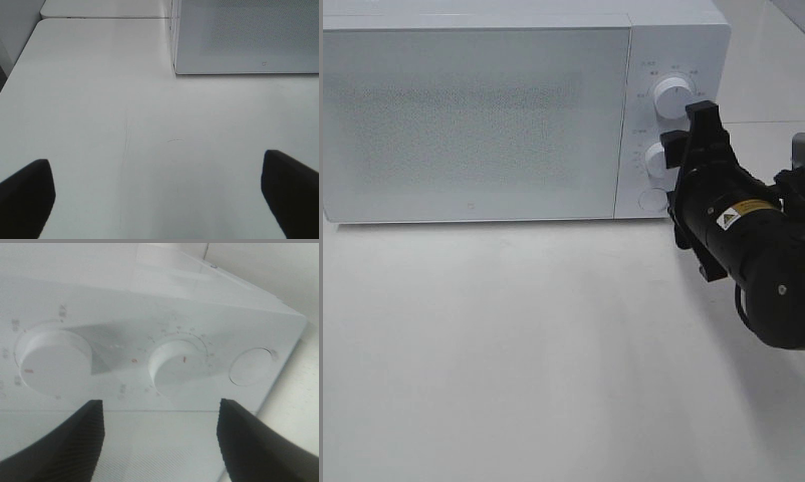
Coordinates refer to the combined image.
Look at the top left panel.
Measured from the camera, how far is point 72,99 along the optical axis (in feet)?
1.660

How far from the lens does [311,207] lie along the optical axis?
0.293 ft

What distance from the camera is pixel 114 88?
52.6cm

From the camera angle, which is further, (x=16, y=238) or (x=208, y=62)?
(x=208, y=62)

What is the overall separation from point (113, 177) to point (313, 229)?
1.100 ft

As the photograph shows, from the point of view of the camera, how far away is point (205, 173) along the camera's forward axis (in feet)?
1.321

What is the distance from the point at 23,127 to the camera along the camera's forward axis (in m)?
0.460

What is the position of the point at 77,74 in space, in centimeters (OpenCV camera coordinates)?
(-17.6, -9.6, 55.4)

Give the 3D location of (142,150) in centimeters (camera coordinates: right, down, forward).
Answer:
(-2.8, 5.0, 42.8)

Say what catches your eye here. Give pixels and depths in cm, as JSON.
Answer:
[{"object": "microwave", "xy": [250, 32], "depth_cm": 46.4}]

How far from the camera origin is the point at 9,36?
573 mm

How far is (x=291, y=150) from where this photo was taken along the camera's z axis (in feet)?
1.410

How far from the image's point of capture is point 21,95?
51.4 cm

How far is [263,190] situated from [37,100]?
18.84 inches

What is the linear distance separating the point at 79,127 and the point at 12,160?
11.3cm

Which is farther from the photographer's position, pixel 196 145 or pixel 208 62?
pixel 208 62

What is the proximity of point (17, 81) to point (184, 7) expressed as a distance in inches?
14.53

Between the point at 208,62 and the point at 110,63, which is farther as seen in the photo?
the point at 110,63
